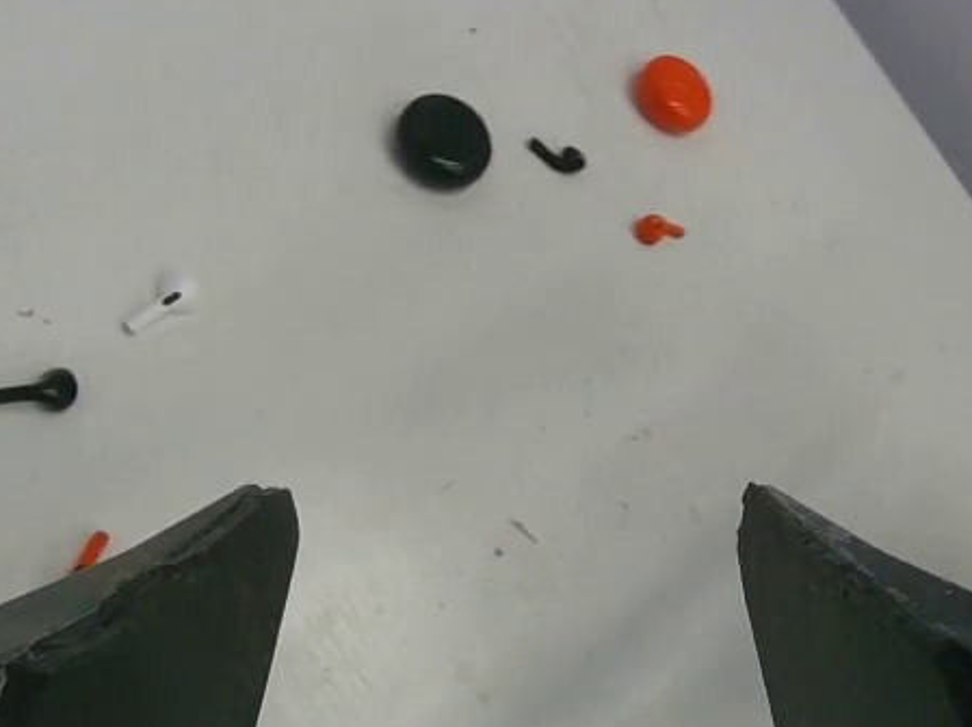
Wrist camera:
The lateral shift required before the jaws line up with the white stemmed earbud at (176, 293) is fourteen centimetres to the left.
Ignoring sideways offset, the white stemmed earbud at (176, 293) is ahead of the fingertips along the gripper's pointing direction by seventeen centimetres.
